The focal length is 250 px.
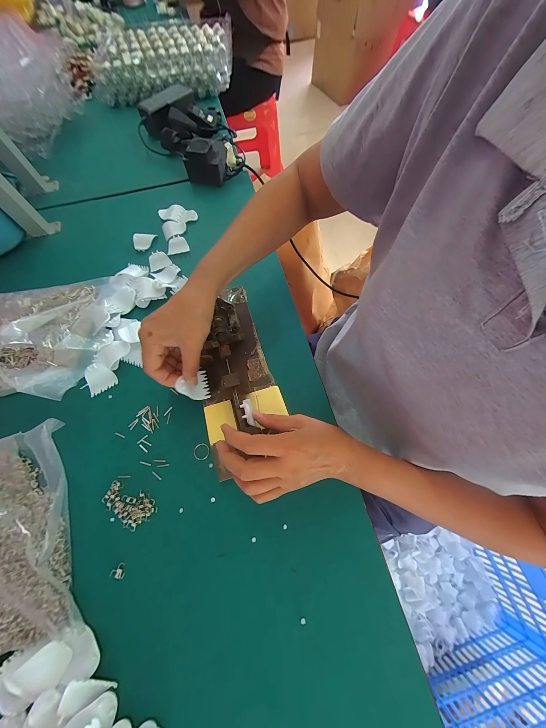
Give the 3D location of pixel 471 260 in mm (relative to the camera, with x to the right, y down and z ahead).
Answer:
(132, -69, 165)

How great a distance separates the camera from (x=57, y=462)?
298 mm

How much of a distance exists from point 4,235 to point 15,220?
0.035 meters

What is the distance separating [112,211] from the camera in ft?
1.700

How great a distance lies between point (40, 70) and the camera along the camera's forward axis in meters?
0.526

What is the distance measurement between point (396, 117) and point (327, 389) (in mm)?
344

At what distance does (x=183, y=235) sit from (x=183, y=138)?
276mm

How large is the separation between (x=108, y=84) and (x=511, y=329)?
0.991 m

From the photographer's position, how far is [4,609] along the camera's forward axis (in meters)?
0.254

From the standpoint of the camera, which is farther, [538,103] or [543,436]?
[543,436]

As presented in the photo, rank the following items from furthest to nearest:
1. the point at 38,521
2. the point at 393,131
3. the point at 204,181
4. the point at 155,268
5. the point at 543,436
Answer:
the point at 204,181 → the point at 155,268 → the point at 38,521 → the point at 393,131 → the point at 543,436

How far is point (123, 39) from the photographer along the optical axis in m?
0.651

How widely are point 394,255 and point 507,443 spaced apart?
0.165m

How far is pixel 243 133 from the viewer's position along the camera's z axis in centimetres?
132.2

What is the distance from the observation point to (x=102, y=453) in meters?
0.331

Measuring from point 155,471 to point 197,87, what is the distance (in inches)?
36.01

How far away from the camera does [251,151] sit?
1.545 metres

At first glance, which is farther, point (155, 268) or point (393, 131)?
point (155, 268)

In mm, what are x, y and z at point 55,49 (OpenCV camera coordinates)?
(-529, -764, 601)

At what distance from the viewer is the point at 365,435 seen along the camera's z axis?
0.383 meters

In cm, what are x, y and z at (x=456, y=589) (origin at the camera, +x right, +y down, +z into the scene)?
(56.0, 68.8, 75.7)

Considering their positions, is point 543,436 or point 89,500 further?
point 89,500

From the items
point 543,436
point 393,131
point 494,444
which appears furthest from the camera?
point 393,131
